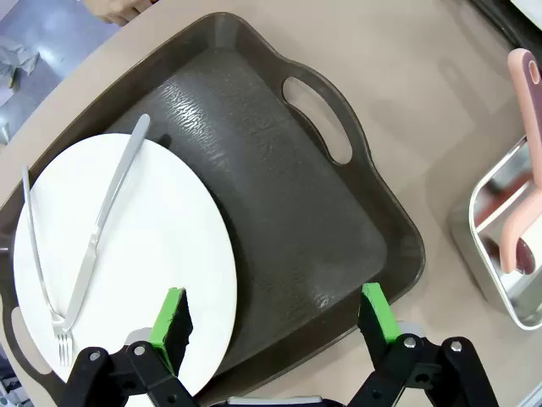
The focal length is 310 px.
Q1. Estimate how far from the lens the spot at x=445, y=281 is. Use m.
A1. 0.221

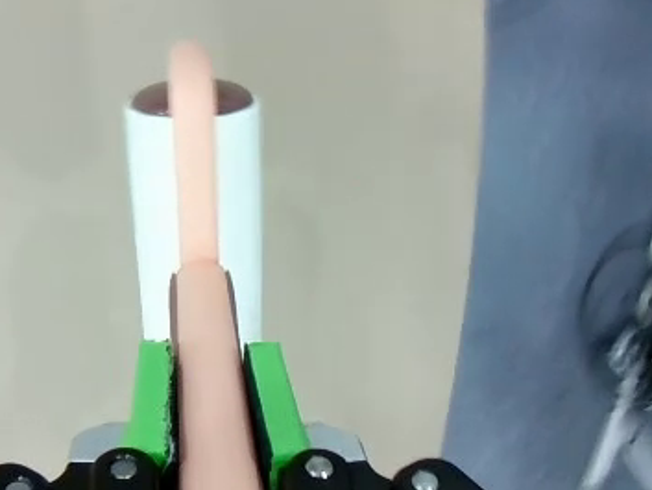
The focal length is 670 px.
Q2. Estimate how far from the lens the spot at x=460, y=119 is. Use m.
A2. 0.383

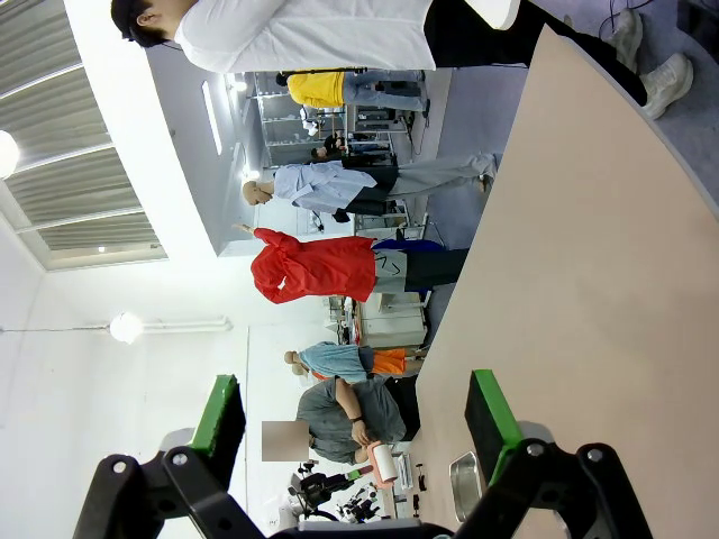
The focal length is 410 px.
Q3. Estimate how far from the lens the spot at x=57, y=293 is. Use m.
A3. 4.315

